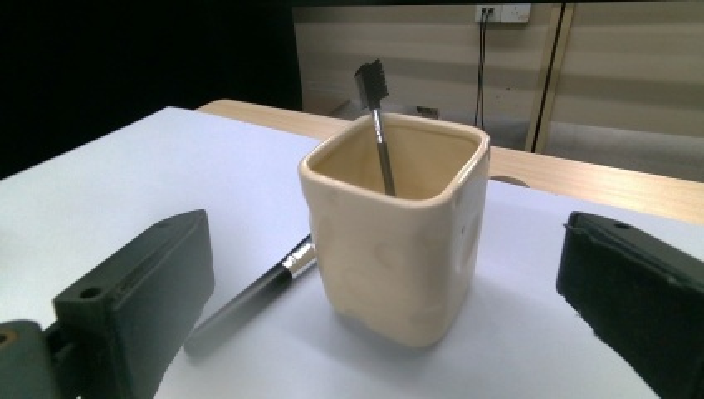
Operator: is the small brush at pixel (377,125) behind pixel (616,241) depth-wise
Yes or no?
Robot: Yes.
Operator: which one closer to camera, pixel (309,42) or pixel (304,353)? Tell me briefly.
Robot: I'd say pixel (304,353).
Operator: I want to know how far the small brush at pixel (377,125) is from pixel (616,241). I need it in cm. No need to be exact. Tell me briefly.
Robot: About 16 centimeters apart.
Operator: What is the Euclidean distance between pixel (382,147) and pixel (341,37) (cm)? No need to be exact. Tell me briefly.
Robot: It comes to 150 centimeters.
Operator: At what distance from the camera does pixel (663,22) appear (cm)? No need to be exact. Tell me briefly.
Robot: I'd estimate 103 centimeters.
